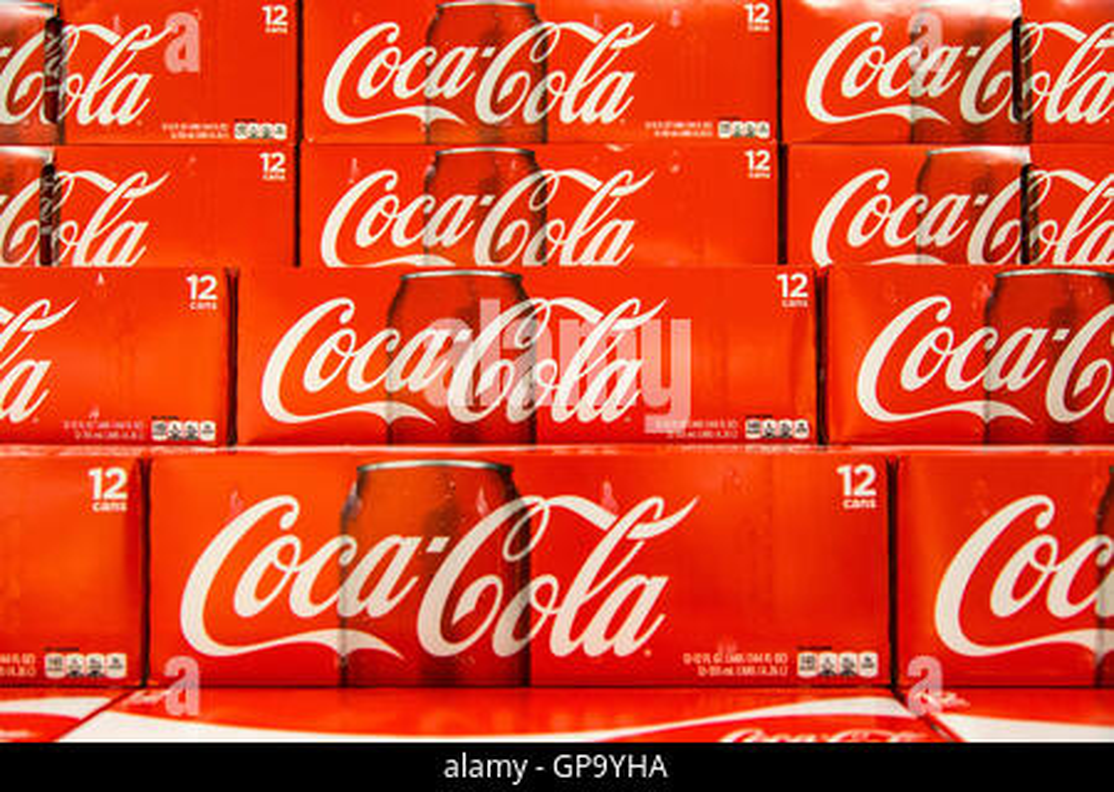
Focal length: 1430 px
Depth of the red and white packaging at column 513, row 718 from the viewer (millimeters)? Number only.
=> 661
